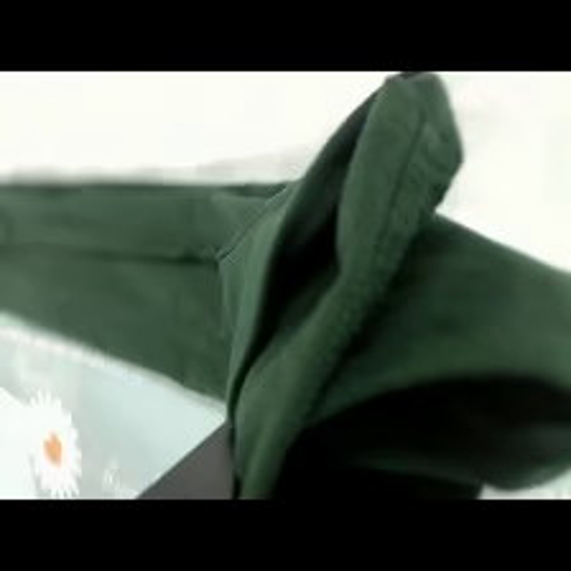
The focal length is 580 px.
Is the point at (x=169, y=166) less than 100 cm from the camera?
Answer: Yes
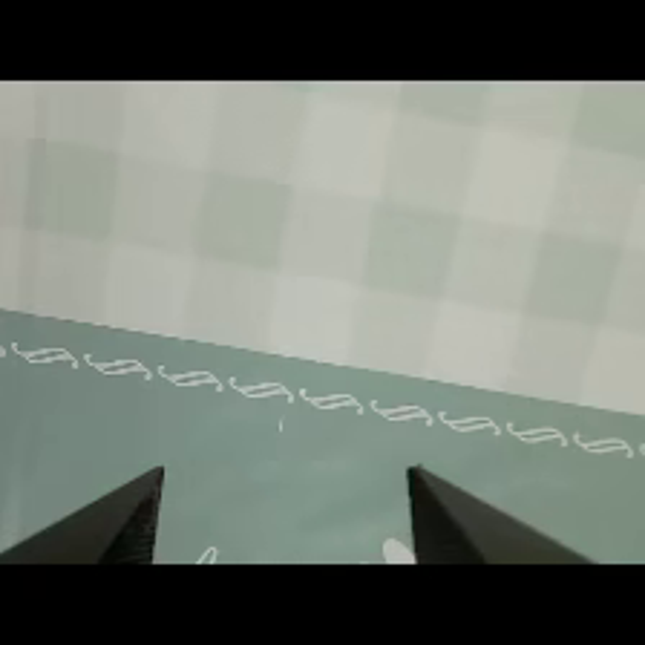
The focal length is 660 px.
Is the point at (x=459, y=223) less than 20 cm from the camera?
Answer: No
